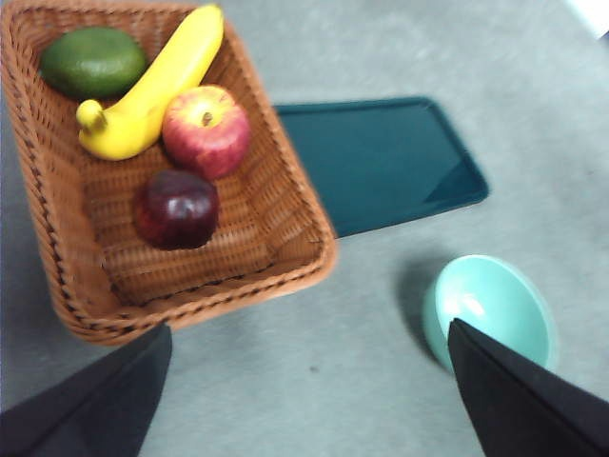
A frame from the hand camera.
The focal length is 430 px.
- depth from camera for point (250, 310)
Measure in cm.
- 35.8 centimeters
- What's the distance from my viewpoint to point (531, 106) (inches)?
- 26.5 inches
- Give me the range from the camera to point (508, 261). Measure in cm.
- 49.5 centimeters
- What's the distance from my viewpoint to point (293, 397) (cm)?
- 33.8 centimeters
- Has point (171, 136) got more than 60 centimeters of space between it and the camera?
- no
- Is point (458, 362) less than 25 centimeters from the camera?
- yes
